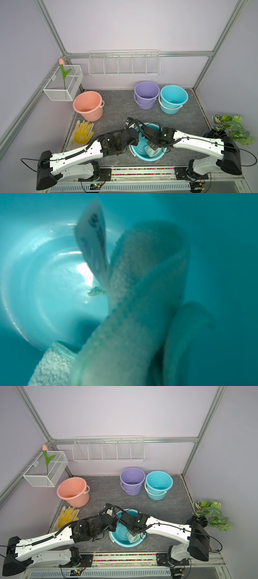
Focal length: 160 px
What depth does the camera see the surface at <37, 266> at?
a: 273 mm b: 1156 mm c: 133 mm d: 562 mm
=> c: 133 mm
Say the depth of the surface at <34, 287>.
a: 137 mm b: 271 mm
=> a: 137 mm
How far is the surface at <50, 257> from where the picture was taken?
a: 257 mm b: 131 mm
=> b: 131 mm
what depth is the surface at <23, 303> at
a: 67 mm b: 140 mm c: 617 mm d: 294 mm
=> b: 140 mm
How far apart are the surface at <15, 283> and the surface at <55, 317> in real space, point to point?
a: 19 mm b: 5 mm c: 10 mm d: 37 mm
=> d: 37 mm
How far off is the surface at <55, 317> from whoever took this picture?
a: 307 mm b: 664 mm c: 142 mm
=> c: 142 mm
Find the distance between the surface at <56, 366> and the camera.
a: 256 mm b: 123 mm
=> b: 123 mm
